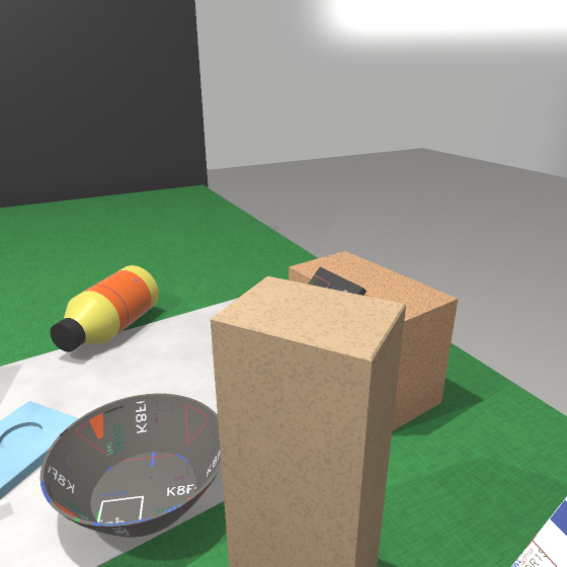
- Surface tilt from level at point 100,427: 60 degrees
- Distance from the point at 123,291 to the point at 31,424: 16.2 centimetres
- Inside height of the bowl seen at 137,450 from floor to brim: 3.5 centimetres
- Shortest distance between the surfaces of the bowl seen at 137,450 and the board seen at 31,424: 3.8 centimetres
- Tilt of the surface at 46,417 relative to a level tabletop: 0 degrees
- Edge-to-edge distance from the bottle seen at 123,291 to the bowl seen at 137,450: 12.3 centimetres
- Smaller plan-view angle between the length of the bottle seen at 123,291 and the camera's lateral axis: 70 degrees
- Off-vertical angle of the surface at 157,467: 90 degrees
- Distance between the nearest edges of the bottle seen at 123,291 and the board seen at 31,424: 6.5 centimetres
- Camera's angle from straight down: 65 degrees
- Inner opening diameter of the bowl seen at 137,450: 11.0 centimetres
